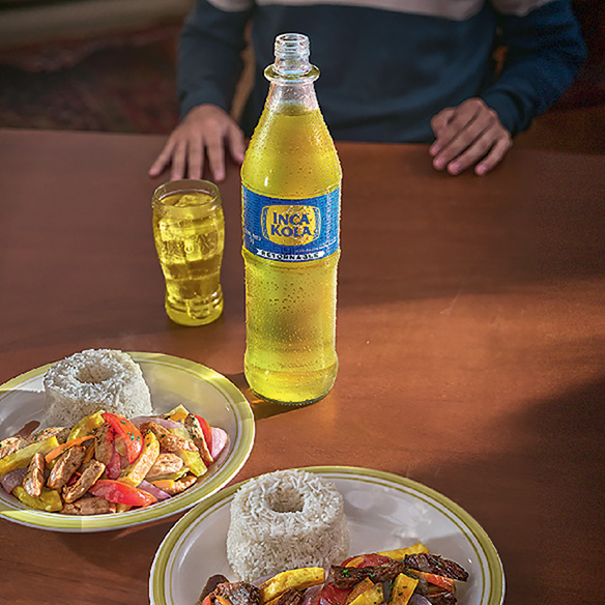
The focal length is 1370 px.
- Euclidean distance the white plate with yellow rim at (370,531) to the red tomato slice at (121,493): 0.20 m
- Euclidean distance the drinking glass at (190,249) to the glass bottle of soda at (291,235): 0.24 m
- estimated depth of the red tomato slice at (121,493): 1.09 m
